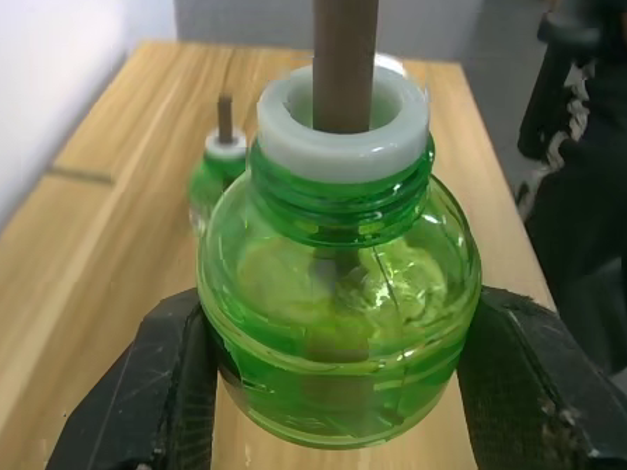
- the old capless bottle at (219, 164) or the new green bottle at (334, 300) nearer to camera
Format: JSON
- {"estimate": "new green bottle"}
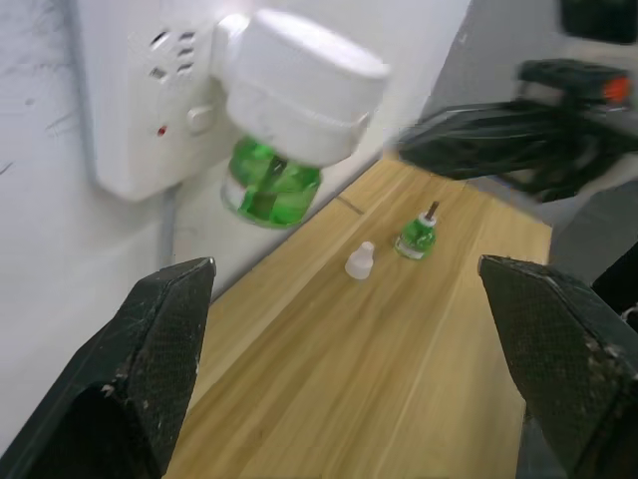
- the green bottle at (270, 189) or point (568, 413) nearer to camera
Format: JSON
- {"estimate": "point (568, 413)"}
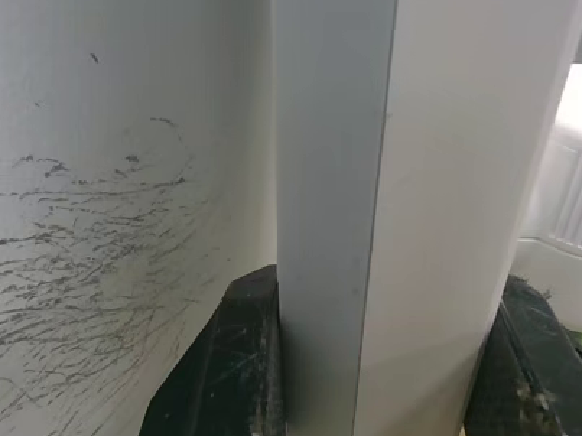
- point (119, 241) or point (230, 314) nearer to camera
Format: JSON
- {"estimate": "point (230, 314)"}
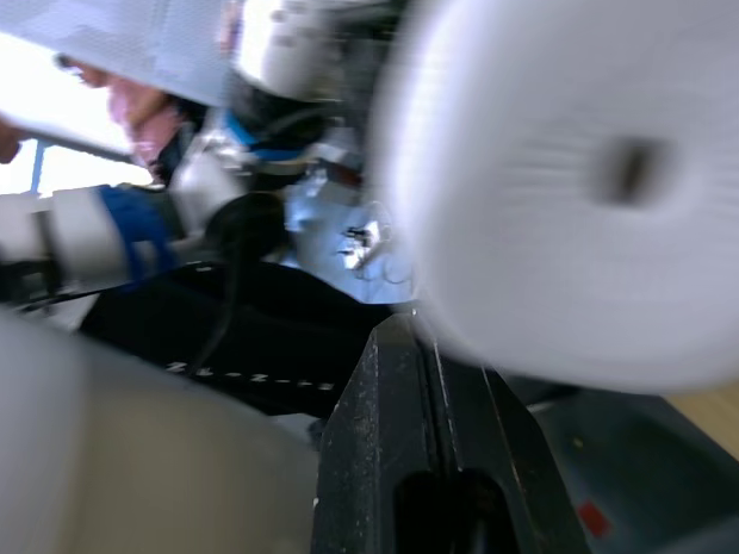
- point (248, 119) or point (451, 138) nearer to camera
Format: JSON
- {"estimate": "point (451, 138)"}
